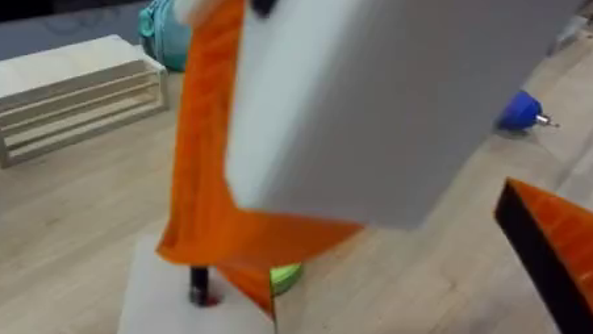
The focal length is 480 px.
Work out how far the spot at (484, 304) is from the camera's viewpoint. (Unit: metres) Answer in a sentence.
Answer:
In this image, the depth of the spot at (484, 304) is roughly 0.364 meters.
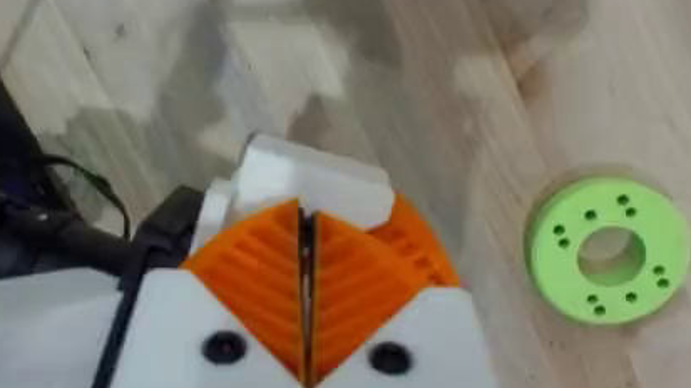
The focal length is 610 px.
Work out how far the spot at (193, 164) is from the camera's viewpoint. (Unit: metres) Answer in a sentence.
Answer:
In this image, the depth of the spot at (193, 164) is roughly 0.388 meters.
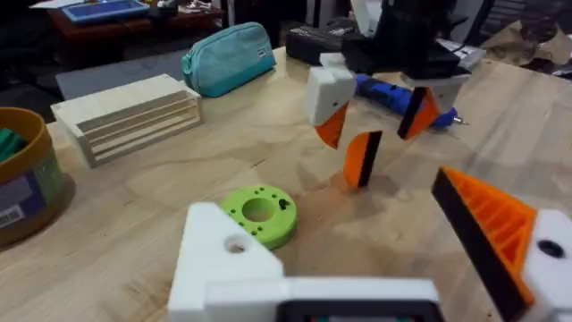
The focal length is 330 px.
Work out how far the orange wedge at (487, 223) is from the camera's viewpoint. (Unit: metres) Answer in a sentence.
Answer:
In this image, the depth of the orange wedge at (487, 223) is roughly 0.132 meters.
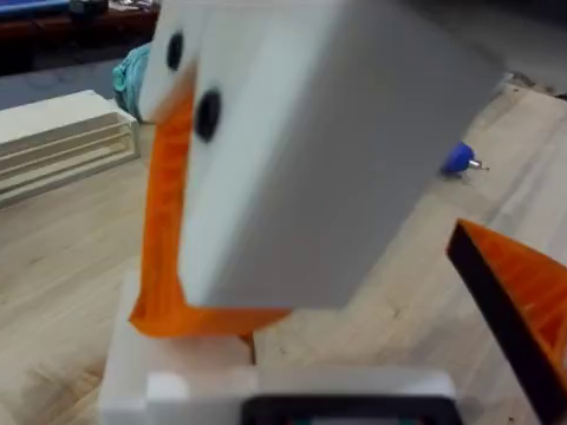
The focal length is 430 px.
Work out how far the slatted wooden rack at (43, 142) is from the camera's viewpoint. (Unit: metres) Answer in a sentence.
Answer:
In this image, the depth of the slatted wooden rack at (43, 142) is roughly 0.457 meters.
